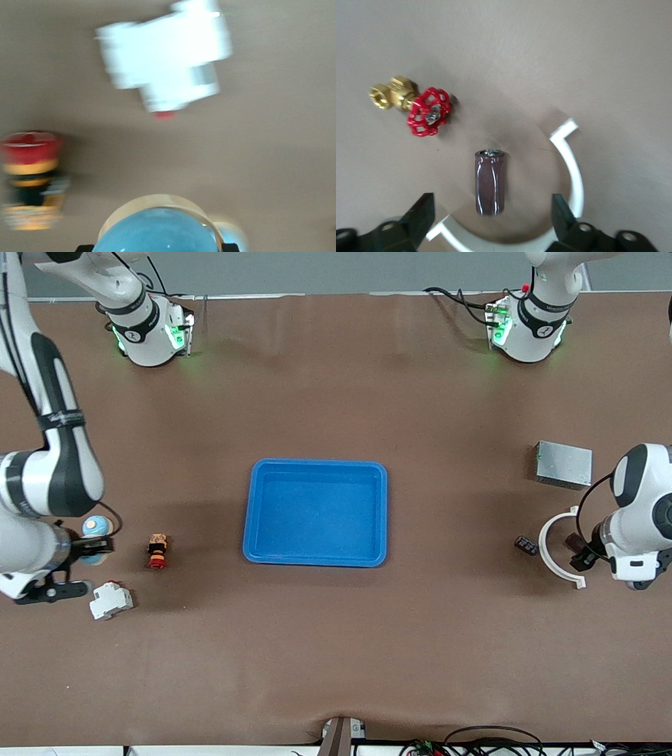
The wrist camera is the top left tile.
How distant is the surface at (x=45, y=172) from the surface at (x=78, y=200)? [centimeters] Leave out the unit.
4.6
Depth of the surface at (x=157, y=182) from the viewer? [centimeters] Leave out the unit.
29.5
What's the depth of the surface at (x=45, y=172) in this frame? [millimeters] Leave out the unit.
265
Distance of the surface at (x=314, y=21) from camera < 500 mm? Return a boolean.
True
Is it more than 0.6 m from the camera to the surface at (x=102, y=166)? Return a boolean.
False
